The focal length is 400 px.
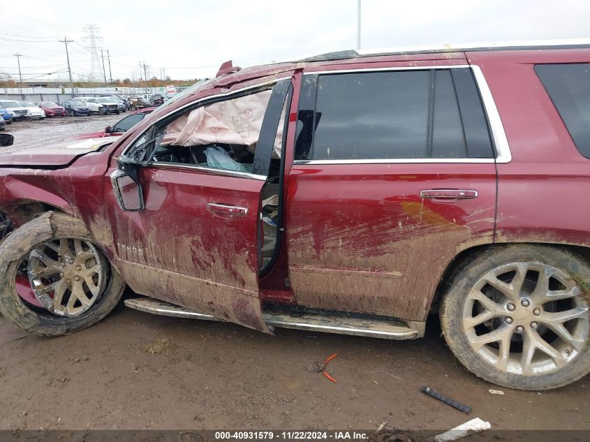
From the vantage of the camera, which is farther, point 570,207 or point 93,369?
point 93,369

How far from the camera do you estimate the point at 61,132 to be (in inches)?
800

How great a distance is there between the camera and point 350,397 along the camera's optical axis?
2.42m

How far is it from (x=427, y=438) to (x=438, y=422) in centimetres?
15

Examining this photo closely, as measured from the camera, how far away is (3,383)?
8.54ft

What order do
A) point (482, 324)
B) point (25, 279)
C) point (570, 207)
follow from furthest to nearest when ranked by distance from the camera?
point (25, 279)
point (482, 324)
point (570, 207)

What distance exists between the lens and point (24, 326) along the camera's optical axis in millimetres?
3008

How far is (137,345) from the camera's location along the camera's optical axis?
9.74 ft

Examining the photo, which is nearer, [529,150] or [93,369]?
[529,150]

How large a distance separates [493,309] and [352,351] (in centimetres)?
100

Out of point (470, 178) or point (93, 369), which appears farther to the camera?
point (93, 369)

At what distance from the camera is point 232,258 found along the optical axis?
8.25ft

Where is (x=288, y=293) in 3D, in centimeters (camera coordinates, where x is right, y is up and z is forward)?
(-5, -49, 272)

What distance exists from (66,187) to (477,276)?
2.91 m

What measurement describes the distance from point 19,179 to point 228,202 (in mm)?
1900

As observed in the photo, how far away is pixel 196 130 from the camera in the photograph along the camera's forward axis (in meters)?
2.95

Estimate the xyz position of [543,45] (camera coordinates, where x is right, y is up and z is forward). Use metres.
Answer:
(1.43, 1.01, 2.32)

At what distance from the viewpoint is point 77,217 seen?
121 inches

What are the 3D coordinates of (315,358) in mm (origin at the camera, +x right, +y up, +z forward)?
(145, -954, 2795)

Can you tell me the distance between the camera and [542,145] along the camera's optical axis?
215 cm

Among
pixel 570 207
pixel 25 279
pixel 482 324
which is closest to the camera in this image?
pixel 570 207

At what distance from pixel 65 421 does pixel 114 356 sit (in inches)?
23.3

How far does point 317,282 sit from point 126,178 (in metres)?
1.46
